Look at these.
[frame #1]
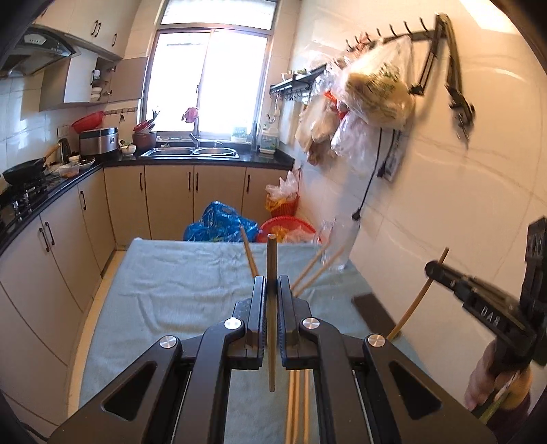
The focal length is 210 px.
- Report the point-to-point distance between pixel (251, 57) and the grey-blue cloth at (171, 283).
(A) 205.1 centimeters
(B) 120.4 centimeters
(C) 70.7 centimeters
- A
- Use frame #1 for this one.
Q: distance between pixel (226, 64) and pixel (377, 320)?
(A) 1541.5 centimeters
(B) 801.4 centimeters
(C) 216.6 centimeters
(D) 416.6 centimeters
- C
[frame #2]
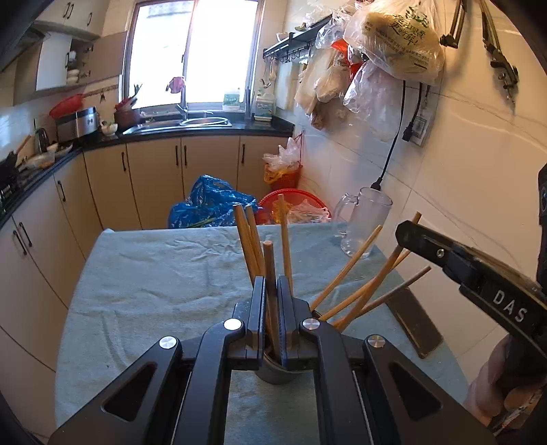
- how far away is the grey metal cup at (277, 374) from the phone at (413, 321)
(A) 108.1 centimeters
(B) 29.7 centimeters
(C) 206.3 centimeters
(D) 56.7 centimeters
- B
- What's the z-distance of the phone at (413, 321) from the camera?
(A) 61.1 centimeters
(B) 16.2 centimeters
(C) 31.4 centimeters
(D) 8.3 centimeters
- C
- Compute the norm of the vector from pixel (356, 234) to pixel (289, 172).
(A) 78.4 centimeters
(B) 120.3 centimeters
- A
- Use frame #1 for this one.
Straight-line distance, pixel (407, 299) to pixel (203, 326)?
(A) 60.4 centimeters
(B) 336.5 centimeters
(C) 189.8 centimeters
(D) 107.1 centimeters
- A
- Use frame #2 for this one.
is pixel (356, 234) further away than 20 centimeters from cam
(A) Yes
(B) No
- A
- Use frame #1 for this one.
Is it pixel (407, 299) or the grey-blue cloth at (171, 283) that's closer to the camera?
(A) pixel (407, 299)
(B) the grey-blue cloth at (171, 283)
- B
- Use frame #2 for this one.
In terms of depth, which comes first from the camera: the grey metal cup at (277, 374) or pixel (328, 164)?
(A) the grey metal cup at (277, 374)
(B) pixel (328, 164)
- A
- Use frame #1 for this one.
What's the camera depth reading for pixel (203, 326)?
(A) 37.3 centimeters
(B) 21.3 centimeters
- A
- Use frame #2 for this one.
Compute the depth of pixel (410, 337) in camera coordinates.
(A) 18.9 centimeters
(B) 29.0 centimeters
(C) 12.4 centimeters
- B
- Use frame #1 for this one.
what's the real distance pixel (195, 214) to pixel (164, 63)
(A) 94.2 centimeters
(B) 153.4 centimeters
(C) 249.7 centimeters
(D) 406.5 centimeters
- B
